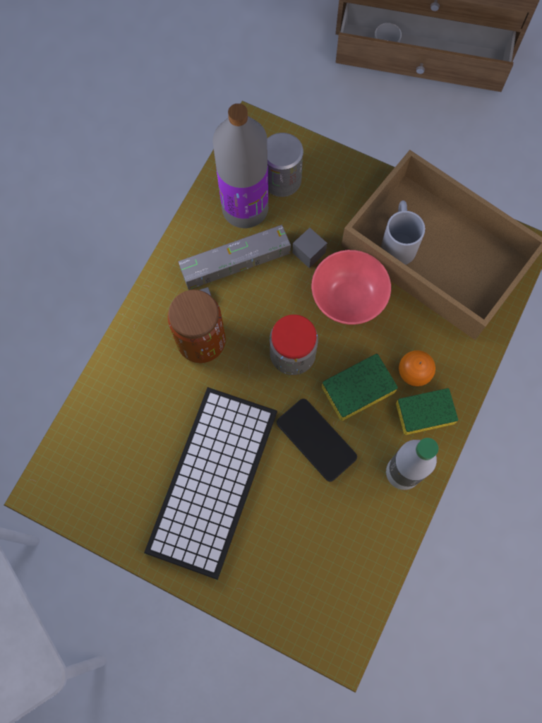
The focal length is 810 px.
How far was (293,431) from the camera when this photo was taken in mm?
1393

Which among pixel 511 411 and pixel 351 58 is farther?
pixel 351 58

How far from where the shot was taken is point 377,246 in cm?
141.8

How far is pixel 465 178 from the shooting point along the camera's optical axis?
2598 mm

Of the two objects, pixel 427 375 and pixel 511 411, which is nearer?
pixel 427 375

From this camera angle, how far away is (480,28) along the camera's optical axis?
2.638 m

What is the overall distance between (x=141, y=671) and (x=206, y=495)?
3.467ft

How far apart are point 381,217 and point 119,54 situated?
161.9cm

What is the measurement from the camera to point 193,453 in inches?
54.12

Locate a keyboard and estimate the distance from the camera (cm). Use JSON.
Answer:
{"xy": [211, 483], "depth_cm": 136.3}

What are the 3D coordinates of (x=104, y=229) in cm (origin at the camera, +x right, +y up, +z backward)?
(-52.7, 41.8, -255.5)

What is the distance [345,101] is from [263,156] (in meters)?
1.497

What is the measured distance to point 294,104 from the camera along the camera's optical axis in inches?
105.51

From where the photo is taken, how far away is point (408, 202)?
4.993 feet

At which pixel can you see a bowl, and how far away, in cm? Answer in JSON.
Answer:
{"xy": [351, 287], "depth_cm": 147.3}

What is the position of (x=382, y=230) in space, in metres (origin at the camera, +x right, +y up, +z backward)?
(0.209, 0.245, -1.506)

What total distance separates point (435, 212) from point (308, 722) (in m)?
1.408

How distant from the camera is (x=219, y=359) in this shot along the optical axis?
144.0cm

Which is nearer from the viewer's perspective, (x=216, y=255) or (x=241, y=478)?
(x=241, y=478)
